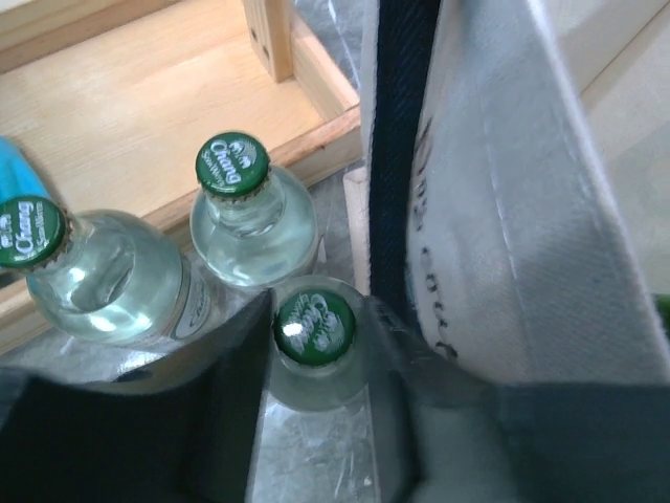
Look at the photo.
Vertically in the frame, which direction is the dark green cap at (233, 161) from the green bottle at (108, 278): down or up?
Up
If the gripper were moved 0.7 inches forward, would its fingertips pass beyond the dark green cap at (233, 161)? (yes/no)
No
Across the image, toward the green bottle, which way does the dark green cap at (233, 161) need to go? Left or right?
Left
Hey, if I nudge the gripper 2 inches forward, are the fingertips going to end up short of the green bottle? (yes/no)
No
